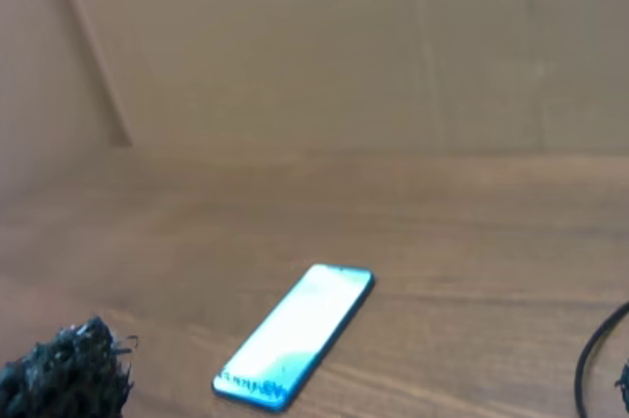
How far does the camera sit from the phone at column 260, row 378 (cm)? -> 41.5 centimeters
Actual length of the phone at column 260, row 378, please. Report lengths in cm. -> 15.5 centimeters
